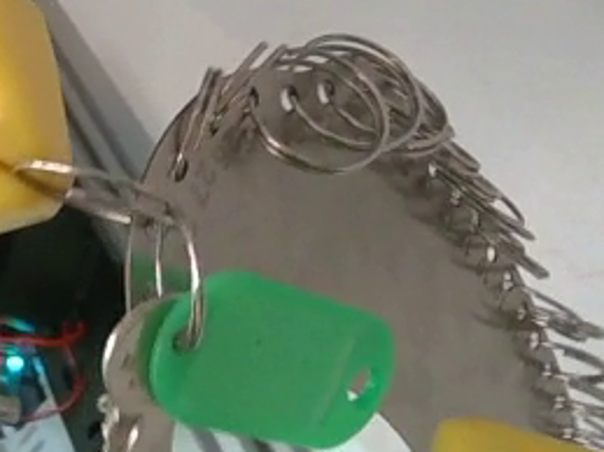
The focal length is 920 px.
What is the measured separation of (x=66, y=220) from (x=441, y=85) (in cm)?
20.2

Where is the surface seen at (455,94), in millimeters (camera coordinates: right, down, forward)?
(63, -56, 396)

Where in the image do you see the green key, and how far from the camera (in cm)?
[269,364], 13.9 cm

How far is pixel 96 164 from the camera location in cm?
52.9

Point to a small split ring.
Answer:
(162, 264)

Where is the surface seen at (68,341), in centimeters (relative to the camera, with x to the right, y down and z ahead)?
(-12.1, 6.0, 47.3)

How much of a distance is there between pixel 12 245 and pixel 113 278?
6.2cm

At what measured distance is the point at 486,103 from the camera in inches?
15.21

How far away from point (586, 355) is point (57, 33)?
1.371 feet

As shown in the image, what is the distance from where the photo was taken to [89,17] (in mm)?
582

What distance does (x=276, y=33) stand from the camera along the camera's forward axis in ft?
1.547

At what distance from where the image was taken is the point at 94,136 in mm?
538

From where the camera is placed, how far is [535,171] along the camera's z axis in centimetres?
36.5

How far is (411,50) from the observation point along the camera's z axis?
417mm

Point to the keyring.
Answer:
(334,92)

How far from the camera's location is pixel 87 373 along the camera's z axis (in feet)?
1.532
